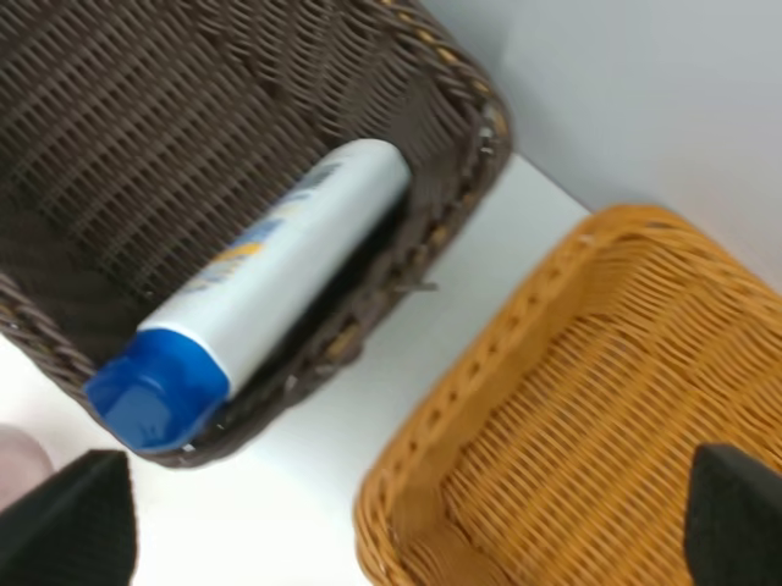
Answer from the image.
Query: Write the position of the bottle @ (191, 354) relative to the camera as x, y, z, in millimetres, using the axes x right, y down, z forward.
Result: [-61, 18, 228]
